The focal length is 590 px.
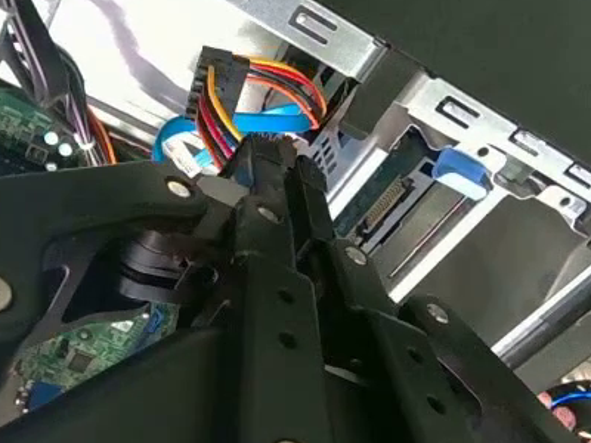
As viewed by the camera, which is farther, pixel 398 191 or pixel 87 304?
pixel 398 191

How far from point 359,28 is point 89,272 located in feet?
0.291

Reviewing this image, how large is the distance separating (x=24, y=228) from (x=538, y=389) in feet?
0.676

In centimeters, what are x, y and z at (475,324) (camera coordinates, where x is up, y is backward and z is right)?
(-4.3, -25.6, 7.5)

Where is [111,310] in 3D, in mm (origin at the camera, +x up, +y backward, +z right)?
(-17, -107, -34)

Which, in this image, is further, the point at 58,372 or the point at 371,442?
the point at 58,372

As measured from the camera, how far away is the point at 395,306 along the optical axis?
124 mm

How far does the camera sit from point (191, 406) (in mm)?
76

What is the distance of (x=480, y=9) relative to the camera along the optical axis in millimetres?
143

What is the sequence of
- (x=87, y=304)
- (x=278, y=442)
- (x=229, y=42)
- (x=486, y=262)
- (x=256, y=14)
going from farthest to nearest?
1. (x=229, y=42)
2. (x=486, y=262)
3. (x=256, y=14)
4. (x=87, y=304)
5. (x=278, y=442)

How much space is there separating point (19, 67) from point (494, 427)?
7.79 inches

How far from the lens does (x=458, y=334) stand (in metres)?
0.122

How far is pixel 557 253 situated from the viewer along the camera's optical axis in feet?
0.752

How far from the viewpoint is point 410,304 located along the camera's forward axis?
0.125m

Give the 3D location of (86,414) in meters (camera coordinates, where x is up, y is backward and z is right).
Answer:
(-0.023, -0.067, -0.024)

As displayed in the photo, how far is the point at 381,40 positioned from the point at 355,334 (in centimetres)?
7.7

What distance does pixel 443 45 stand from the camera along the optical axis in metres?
0.147

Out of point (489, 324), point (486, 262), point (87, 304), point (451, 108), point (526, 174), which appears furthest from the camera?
point (486, 262)

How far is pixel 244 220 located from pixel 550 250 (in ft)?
0.531

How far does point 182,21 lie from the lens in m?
0.307

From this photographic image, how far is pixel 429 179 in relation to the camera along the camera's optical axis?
0.641 ft

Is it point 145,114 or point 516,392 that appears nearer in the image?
point 516,392

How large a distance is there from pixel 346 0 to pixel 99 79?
8.75 inches
